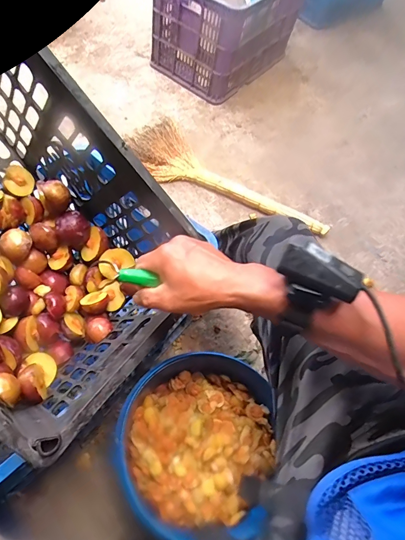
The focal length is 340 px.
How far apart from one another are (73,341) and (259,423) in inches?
13.71

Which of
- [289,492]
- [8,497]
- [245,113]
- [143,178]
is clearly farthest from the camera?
[245,113]

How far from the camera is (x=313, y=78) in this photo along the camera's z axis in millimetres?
1537

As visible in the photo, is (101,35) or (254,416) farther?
(101,35)

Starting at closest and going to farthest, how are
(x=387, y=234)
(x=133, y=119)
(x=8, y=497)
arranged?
1. (x=8, y=497)
2. (x=387, y=234)
3. (x=133, y=119)

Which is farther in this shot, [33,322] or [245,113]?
[245,113]

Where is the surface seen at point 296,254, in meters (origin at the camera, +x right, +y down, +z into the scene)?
(0.078, -0.012, 0.298)

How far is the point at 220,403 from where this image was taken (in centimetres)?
58.0

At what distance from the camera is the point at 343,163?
4.297 ft

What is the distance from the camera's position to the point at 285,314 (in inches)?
12.97

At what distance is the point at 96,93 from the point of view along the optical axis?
4.040 ft

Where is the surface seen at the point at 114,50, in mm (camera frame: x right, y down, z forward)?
(-366, -890, 1423)

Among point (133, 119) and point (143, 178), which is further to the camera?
point (133, 119)

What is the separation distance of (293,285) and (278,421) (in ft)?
0.708

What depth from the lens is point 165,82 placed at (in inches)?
52.39

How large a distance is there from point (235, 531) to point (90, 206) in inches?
21.35

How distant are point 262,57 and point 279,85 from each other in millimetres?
159

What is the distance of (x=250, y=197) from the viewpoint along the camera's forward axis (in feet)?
3.592

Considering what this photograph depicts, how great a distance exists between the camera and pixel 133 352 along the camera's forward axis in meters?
0.411

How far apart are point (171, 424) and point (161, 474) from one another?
78mm

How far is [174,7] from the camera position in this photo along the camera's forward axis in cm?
116.0

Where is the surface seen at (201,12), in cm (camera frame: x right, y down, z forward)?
(-0.9, -80.3, 112.7)

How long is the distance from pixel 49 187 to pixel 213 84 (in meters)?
0.955
